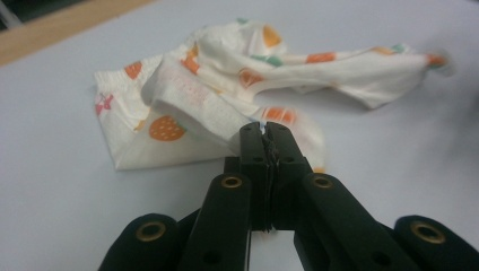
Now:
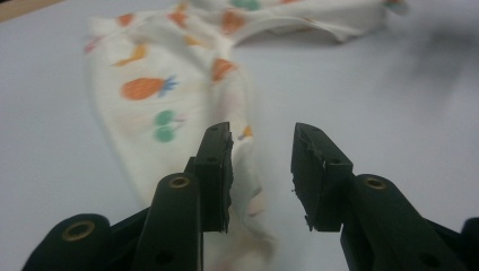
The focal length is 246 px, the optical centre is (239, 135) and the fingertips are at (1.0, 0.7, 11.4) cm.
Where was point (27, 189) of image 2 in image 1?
out of view
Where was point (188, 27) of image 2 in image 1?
[203, 77]
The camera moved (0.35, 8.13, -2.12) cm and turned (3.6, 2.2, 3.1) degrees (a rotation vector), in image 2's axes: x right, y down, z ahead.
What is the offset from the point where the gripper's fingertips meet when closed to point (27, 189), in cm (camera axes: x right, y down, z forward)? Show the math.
In image 1: out of view, so can't triangulate
Depth by eye ≈ 15.0 cm
Right of the camera ≈ -13.1 cm
Down from the camera ≈ 3.3 cm
From the fingertips = (right, down, depth) − fingertips = (-13.1, 3.3, 15.0) − (1.0, 0.7, 11.4) = (-14.1, 2.6, 3.6) cm
Between the fingers? no
